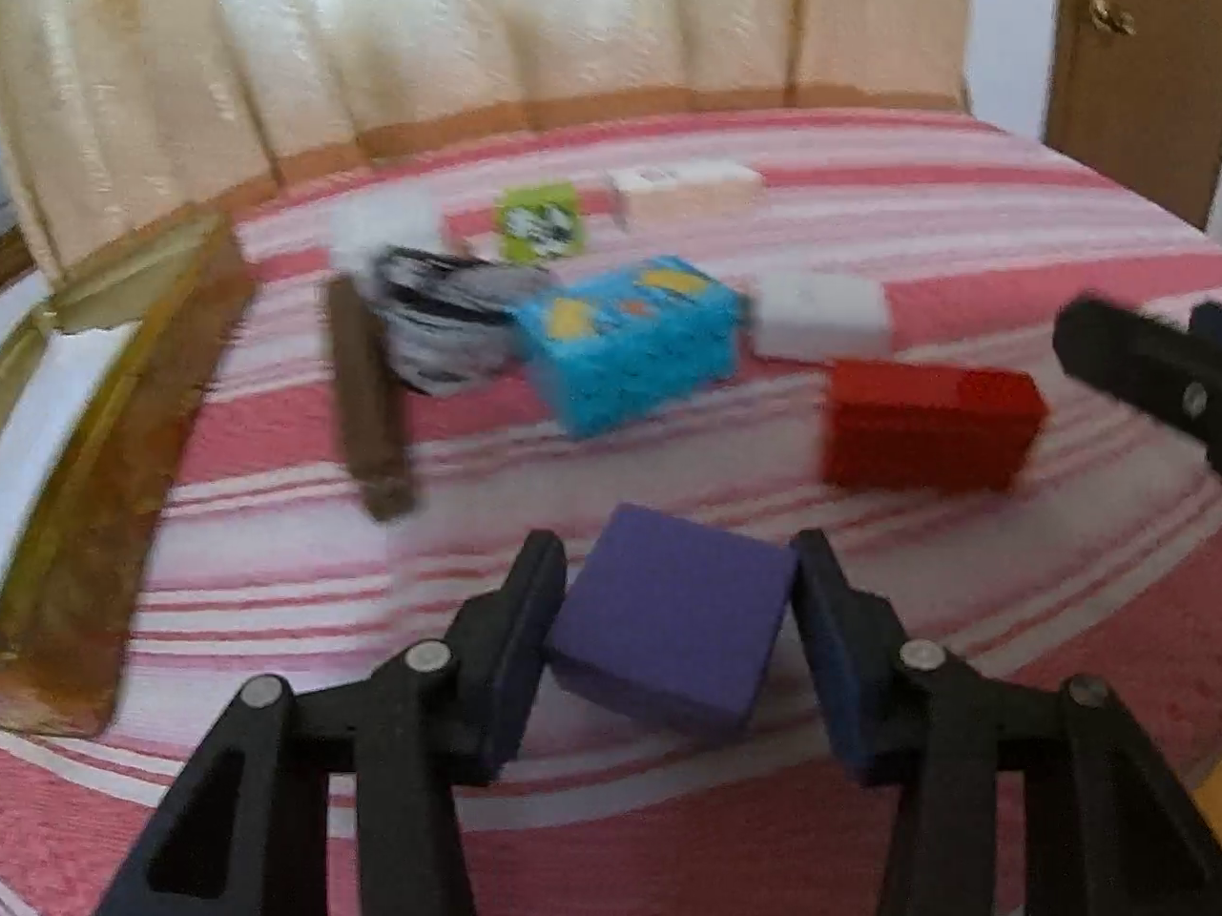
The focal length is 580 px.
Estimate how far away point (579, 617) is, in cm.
9.7
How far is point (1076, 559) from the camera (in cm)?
13.4
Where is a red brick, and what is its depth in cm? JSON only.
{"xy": [931, 425], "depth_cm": 14.0}
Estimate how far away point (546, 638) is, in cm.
9.5
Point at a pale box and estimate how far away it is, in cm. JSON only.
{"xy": [688, 194], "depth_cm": 29.6}
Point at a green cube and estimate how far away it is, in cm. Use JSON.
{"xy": [540, 222], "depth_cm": 26.8}
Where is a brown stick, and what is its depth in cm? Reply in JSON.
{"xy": [370, 404], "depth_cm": 15.8}
